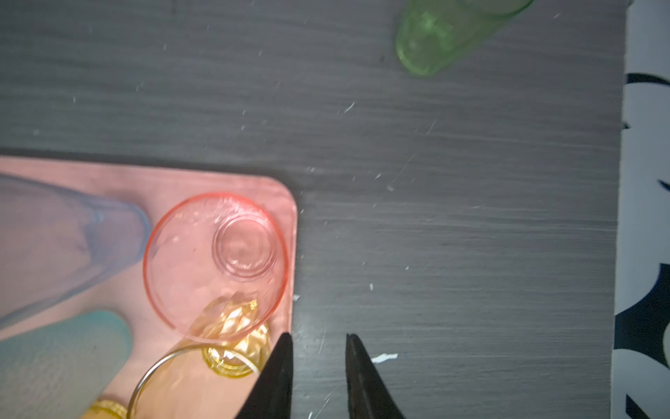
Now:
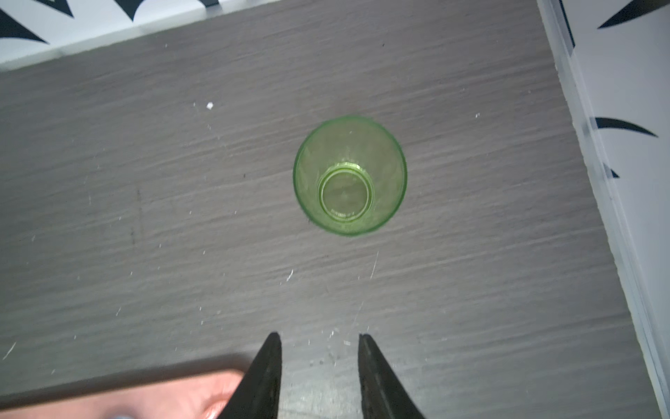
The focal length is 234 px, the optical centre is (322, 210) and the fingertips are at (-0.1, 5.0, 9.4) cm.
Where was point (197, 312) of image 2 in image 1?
[239, 115]
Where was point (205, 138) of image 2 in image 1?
out of view
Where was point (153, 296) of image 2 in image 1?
[188, 82]
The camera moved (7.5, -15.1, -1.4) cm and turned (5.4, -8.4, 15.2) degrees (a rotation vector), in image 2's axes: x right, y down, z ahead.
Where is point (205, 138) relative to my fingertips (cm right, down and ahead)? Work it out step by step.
In image 1: out of view, so can't triangulate
Depth ~ 28.0 cm
Right of the camera ~ -14.0 cm
Down from the camera ~ -8.1 cm
Offset = (right, down, depth) - fingertips = (-14.0, -8.1, 28.0) - (-0.1, 5.0, 9.4) = (-13.9, -13.1, 18.6) cm
If I closed now, would that point be between the fingertips? no
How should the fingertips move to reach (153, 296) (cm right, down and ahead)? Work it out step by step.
In image 1: (188, 82)
Lens distortion: small, but non-square pixels can throw off triangulation
Depth ~ 26.6 cm
Right of the camera ~ -19.2 cm
Down from the camera ~ 9.1 cm
Offset = (right, down, depth) - fingertips = (-19.2, 9.1, 26.6) - (-0.1, 5.0, 9.4) = (-19.1, 4.1, 17.2) cm
If I closed now, would that point be between the fingertips? no
